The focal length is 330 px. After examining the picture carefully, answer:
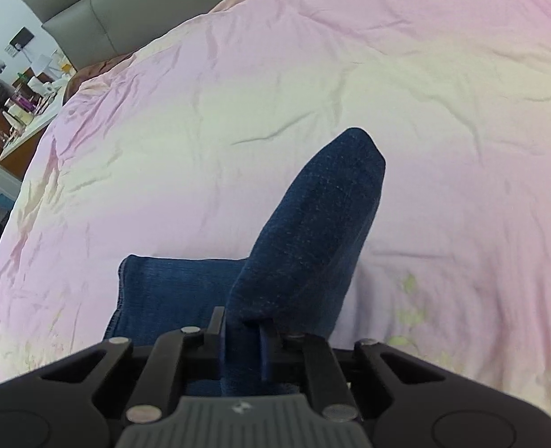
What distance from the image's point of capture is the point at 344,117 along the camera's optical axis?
0.491 m

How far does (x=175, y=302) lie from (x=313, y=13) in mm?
623

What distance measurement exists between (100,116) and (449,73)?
0.866 meters

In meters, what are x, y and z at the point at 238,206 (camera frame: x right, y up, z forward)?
(-0.057, 0.027, 0.503)

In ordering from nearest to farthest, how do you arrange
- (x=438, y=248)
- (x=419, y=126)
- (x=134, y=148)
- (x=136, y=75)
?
1. (x=438, y=248)
2. (x=419, y=126)
3. (x=134, y=148)
4. (x=136, y=75)

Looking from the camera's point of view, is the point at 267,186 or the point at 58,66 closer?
the point at 267,186

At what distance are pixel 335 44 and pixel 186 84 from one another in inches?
13.46

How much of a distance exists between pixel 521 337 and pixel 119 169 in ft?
2.517

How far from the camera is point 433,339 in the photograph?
1.068ft

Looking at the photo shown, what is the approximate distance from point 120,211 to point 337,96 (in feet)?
1.516

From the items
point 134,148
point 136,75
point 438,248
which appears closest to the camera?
point 438,248

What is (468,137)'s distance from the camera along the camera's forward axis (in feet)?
1.313

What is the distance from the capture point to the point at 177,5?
0.887 metres

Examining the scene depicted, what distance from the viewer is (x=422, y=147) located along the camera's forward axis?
1.388 feet

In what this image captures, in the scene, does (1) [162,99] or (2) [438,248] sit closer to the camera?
(2) [438,248]

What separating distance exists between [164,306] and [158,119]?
43.4 cm

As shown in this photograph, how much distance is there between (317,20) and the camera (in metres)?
0.594

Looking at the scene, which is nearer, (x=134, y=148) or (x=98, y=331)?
(x=98, y=331)

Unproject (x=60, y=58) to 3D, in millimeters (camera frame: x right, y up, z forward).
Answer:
(-1054, 860, 1259)

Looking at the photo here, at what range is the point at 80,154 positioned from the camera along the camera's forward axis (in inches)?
31.09

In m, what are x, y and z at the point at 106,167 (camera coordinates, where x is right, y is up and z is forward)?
(-0.386, 0.134, 0.686)

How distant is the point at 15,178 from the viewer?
5.062ft

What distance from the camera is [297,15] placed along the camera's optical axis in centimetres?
62.8
